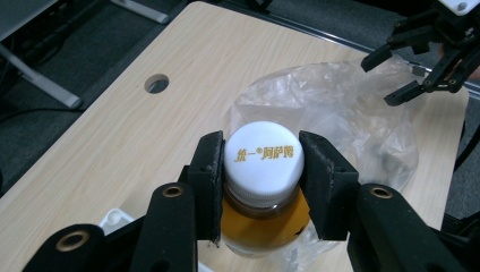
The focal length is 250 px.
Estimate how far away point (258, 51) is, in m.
0.50
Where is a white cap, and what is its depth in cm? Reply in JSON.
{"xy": [264, 151], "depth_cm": 8.6}
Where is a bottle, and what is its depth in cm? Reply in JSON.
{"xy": [265, 218], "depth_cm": 9.1}
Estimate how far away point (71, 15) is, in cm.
168.5
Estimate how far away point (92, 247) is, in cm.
5.3
